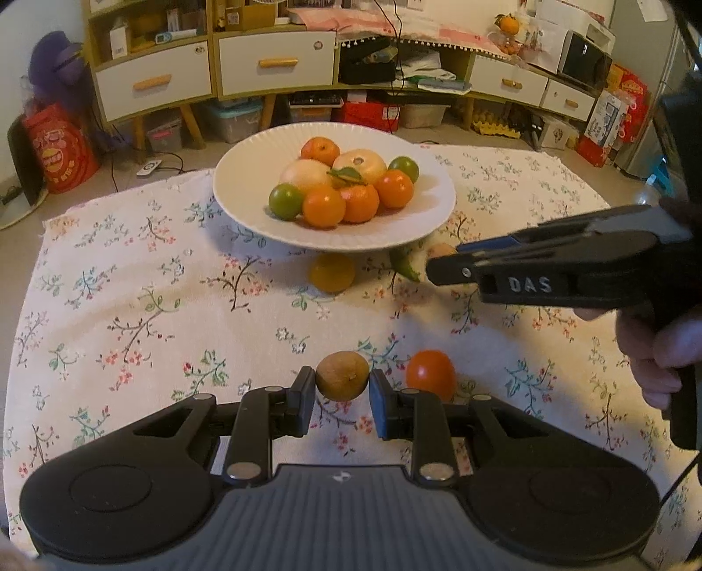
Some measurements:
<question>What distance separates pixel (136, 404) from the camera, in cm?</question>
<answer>Around 16.9 cm.</answer>
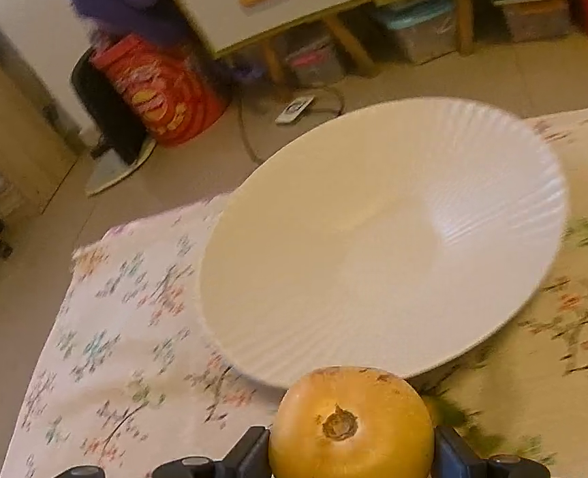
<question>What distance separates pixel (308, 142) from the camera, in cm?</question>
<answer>Around 34.8 cm.</answer>
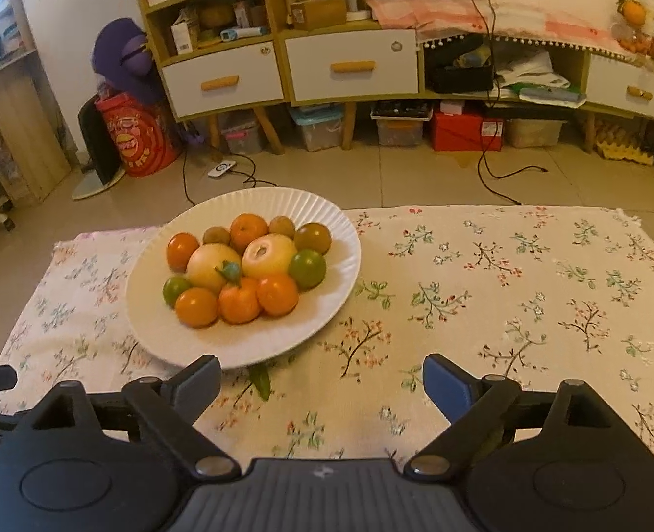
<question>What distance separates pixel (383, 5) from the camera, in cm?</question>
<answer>Around 83.3 cm.</answer>
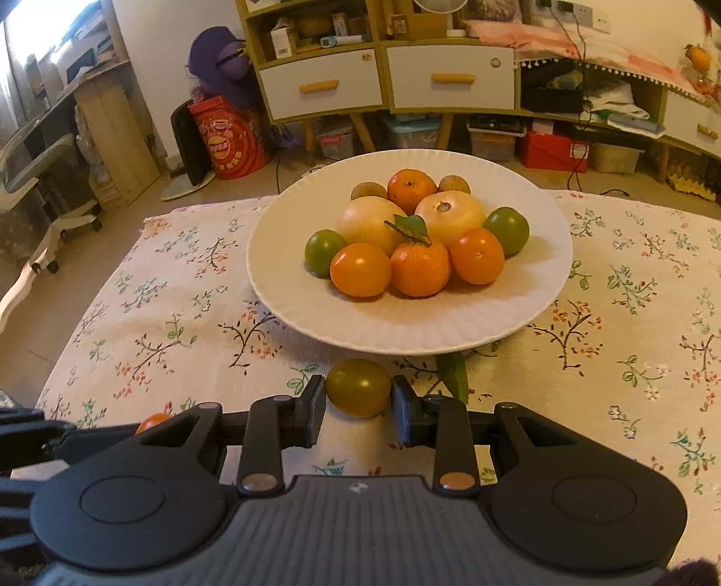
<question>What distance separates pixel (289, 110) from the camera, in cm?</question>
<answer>Around 91.4 cm.</answer>
